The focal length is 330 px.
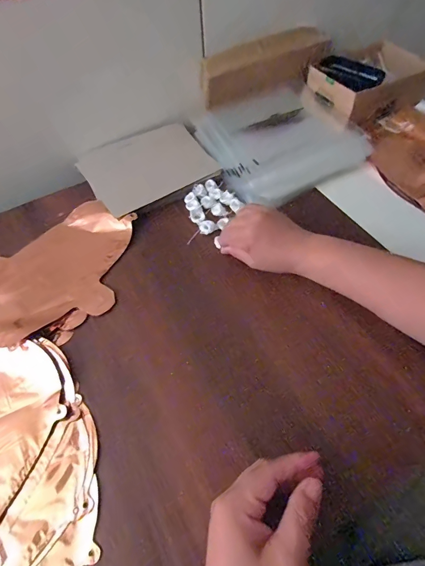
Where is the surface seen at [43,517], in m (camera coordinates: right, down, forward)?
(-0.146, 0.203, 0.282)

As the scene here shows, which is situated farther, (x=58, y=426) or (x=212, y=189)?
(x=212, y=189)

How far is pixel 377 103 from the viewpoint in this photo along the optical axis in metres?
0.565

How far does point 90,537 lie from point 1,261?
0.353 meters

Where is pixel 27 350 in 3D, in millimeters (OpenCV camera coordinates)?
(-206, 75, 362)

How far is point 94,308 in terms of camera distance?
400 mm

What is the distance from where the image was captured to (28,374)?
13.70 inches

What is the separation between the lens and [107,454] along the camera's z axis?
31.4 centimetres

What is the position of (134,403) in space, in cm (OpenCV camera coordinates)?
(-8.3, 12.8, 34.5)

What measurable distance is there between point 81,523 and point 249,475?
0.161 meters

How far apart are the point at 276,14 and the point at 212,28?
0.343 feet

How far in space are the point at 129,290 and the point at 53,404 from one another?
15.2 centimetres

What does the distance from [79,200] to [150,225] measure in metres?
0.132

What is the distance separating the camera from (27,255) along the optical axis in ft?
1.480

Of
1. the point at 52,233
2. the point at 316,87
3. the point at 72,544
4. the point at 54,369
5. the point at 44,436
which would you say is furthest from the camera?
the point at 316,87

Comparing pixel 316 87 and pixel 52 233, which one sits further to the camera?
pixel 316 87

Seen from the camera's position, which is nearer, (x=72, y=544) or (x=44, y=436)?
(x=72, y=544)

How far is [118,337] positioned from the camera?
38.3 cm

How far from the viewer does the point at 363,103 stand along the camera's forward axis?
0.567 m

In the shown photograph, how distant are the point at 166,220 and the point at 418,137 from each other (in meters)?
0.437

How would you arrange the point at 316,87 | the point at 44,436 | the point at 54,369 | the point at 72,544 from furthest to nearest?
the point at 316,87, the point at 54,369, the point at 44,436, the point at 72,544

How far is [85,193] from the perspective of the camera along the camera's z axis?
521 millimetres

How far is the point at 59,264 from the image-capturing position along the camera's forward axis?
1.435ft
